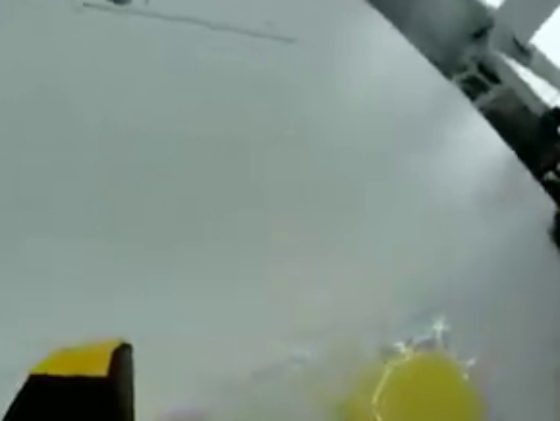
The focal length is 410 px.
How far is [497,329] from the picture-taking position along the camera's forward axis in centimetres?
32.2

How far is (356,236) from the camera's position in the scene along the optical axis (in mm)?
316

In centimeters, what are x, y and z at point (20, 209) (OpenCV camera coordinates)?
(-14.4, 0.4, 19.3)

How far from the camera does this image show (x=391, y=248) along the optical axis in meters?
0.327

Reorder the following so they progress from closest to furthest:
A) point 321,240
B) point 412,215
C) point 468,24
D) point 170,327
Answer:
1. point 170,327
2. point 321,240
3. point 412,215
4. point 468,24

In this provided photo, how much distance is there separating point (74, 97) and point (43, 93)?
24 millimetres

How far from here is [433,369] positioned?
203 millimetres

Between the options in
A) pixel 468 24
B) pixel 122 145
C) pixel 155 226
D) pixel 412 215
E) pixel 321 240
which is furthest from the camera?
pixel 468 24

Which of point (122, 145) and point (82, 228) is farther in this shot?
point (122, 145)

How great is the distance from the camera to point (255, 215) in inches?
11.05

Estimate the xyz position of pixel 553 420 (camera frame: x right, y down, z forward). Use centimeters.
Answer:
(22.9, 19.9, 27.0)

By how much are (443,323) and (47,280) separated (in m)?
0.274

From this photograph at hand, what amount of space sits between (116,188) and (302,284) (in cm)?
13.0

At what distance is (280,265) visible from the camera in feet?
0.864

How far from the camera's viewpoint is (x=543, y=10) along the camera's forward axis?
339.1 centimetres

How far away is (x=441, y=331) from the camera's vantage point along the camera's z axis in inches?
11.38

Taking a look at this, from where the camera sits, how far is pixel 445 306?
31.1 cm

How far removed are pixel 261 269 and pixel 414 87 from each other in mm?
499

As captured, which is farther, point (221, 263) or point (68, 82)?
point (68, 82)

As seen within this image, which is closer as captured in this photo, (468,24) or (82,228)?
(82,228)

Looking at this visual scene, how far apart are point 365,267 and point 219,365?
14.3cm

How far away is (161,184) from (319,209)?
12.4 cm

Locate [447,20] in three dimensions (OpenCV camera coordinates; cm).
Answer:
(59.5, -69.0, 128.3)
